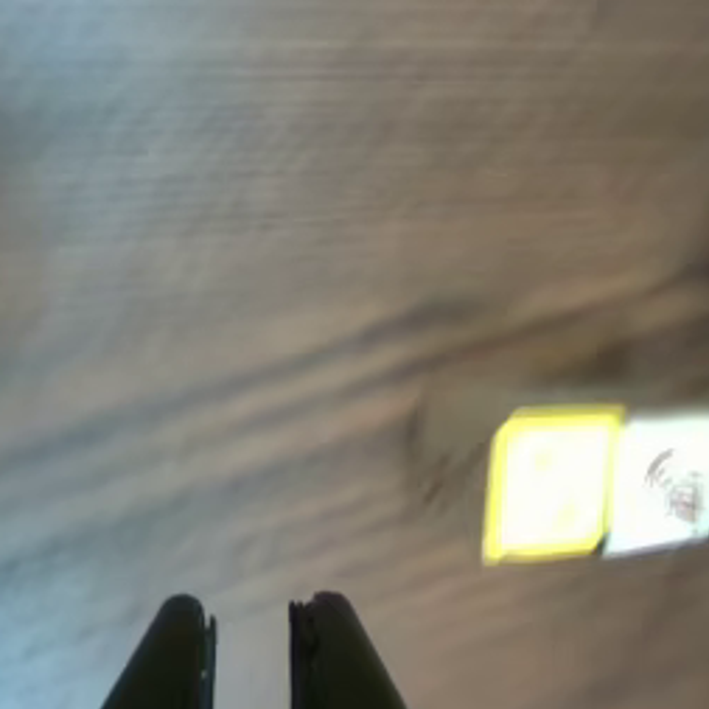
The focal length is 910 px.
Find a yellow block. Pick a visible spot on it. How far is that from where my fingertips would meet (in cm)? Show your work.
Where the fingertips would meet: at (232, 644), depth: about 9.5 cm
Yellow block: at (553, 441), depth: about 18.7 cm
Forward = object depth - fingertip depth = 18.7 - 9.5 = 9.2 cm
Right of the fingertips: about 6.5 cm
Down from the fingertips: about -0.9 cm
Total distance = sqrt(forward^2 + right^2 + down^2) = sqrt(9.2^2 + 6.5^2 + (-0.9)^2) = 11.3 cm
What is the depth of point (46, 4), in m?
0.170
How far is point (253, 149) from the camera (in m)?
0.187
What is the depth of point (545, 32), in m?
0.204
